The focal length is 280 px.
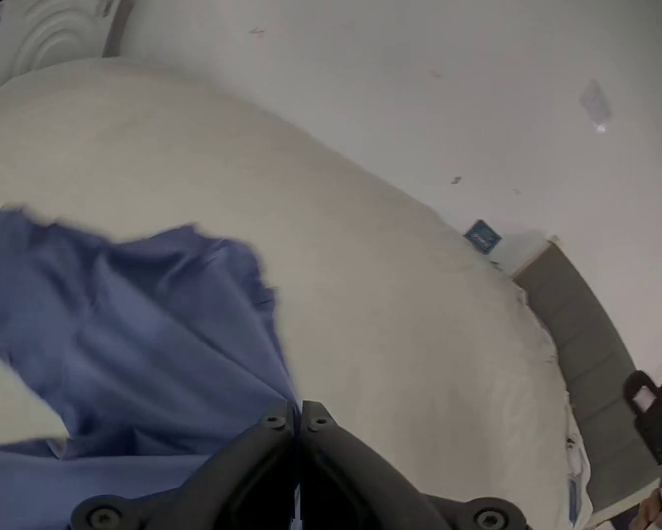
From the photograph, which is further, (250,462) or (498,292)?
(498,292)

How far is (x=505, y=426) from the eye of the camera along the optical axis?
442 mm

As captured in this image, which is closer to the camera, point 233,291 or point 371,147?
point 233,291

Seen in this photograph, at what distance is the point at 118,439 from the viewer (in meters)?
0.14

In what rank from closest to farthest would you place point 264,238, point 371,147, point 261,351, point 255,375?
point 255,375 → point 261,351 → point 264,238 → point 371,147

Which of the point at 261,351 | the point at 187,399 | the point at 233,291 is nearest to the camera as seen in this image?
the point at 187,399

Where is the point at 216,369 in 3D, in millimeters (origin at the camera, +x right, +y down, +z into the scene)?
(-98, 90, 217)

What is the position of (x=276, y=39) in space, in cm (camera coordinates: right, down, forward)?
(-17.4, -83.8, 81.0)

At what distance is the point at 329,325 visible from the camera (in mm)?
359

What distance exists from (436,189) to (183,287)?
1.12 meters

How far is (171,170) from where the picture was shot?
0.38 meters

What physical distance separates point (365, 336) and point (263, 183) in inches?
13.00

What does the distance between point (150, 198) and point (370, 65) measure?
0.92 metres

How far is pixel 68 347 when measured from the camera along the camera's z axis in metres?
0.15

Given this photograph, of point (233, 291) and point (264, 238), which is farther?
point (264, 238)

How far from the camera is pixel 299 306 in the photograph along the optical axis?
0.35 meters

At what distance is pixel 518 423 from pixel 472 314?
292mm

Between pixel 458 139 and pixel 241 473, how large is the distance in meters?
1.22

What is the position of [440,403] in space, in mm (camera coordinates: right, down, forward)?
(175, 211, 382)

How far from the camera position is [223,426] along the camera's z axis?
19.0 cm

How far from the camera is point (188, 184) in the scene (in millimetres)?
385

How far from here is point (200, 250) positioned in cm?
29.9

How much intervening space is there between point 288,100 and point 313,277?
85.8 centimetres
